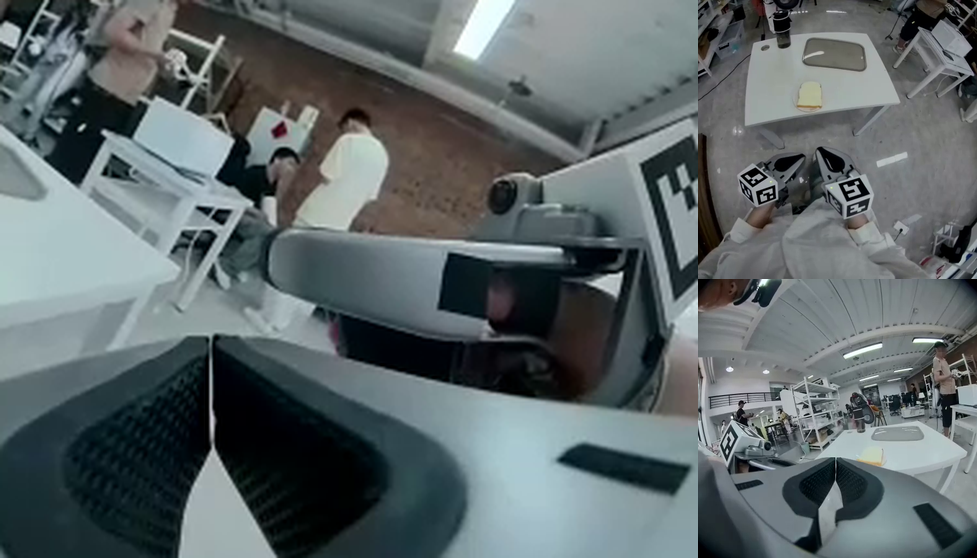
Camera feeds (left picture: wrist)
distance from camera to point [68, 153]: 1.72 m
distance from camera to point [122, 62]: 1.61 m
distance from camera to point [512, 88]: 2.98 m
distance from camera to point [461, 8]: 2.84 m
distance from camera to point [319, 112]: 3.94 m
